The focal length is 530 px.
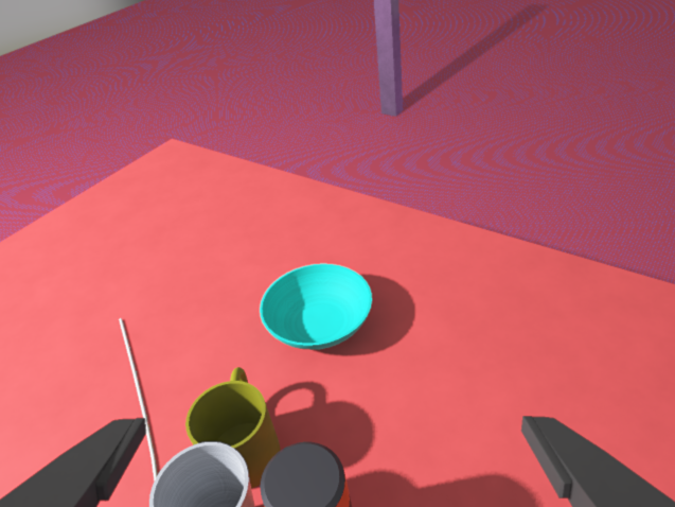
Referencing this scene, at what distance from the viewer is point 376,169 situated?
7.595 ft

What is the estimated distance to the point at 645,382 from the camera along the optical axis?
22.57 inches

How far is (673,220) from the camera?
1.840m

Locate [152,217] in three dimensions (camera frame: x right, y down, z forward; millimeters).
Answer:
(-323, -62, 929)

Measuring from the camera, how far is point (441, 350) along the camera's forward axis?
2.092ft

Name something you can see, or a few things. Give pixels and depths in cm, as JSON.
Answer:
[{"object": "bowl", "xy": [316, 306], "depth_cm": 71.3}, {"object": "mug", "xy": [234, 421], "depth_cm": 58.1}]

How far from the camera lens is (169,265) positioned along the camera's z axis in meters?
0.822

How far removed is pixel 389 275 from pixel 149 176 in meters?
0.558

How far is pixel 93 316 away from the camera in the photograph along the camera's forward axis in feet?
2.472

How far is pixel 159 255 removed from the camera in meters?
0.845

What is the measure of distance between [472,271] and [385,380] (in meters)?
0.216

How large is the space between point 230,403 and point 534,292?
0.406 metres

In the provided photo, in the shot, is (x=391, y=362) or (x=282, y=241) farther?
(x=282, y=241)

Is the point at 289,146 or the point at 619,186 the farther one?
the point at 289,146

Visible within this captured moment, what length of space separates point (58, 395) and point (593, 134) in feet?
7.645

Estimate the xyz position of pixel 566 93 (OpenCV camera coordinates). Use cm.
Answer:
(113.8, -79.3, 264.8)

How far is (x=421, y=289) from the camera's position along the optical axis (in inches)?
28.36
